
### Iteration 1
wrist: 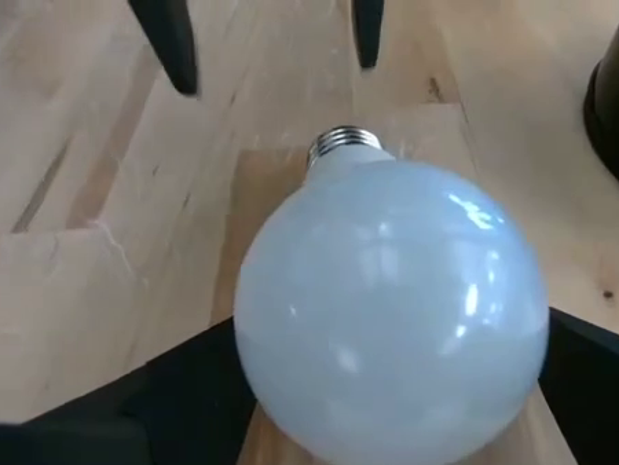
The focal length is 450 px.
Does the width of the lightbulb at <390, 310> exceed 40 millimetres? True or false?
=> True

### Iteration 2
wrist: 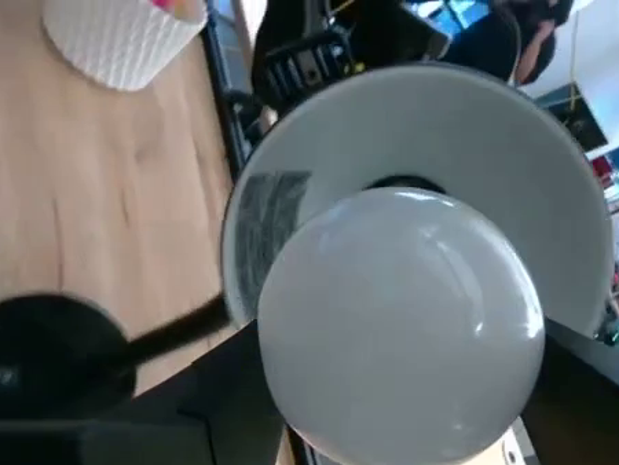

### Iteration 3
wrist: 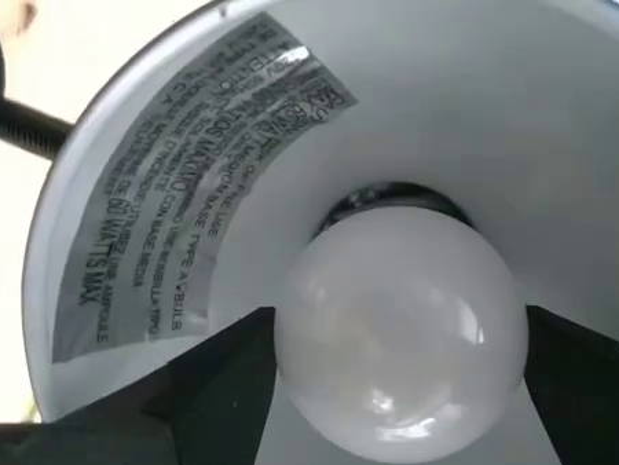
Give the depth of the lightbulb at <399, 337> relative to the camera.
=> 89 millimetres
